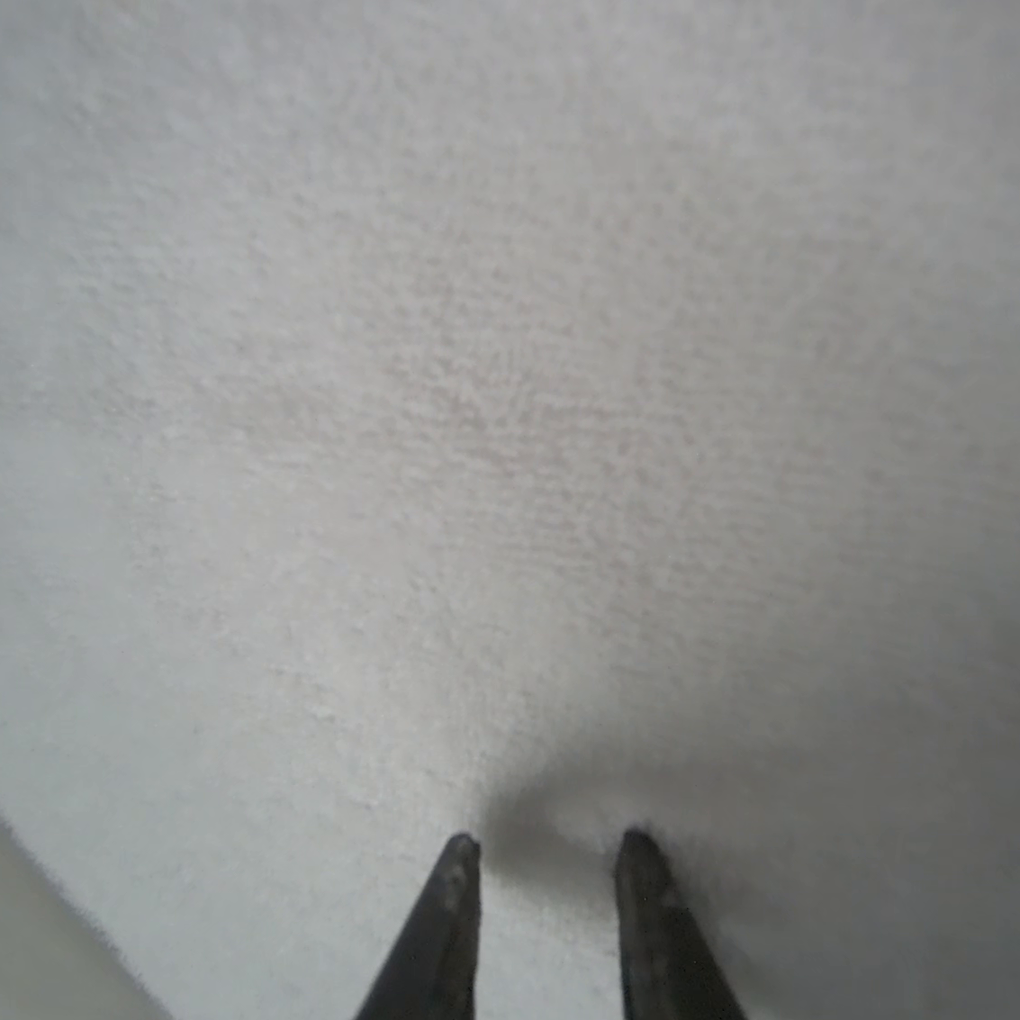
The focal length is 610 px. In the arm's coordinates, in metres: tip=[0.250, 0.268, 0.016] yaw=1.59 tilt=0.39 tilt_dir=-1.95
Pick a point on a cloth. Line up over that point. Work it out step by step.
Cloth: pixel (530, 408)
Where the gripper would land: (550, 828)
Offset right in the image ≈ -0.002 m
Offset up in the image ≈ 0.066 m
Image right, in the arm's axes = (cos(yaw), sin(yaw)) = (cos(1.59), sin(1.59)) = (-0.019, 1.000)
Image up, in the arm's axes = (-sin(yaw), cos(yaw)) = (-1.000, -0.019)
Move = offset right × image right + offset up × image up = -0.002 × (-0.019, 1.000) + 0.066 × (-1.000, -0.019) = (-0.066, -0.003) m
Target = tip + move = (0.250, 0.268) + (-0.066, -0.003) = (0.184, 0.265) m
Length of the move = √((-0.066)² + (-0.003)²) = 0.066 m
Already lined up (within 0.02 m)? 0.066 ≥ 0.02, so no
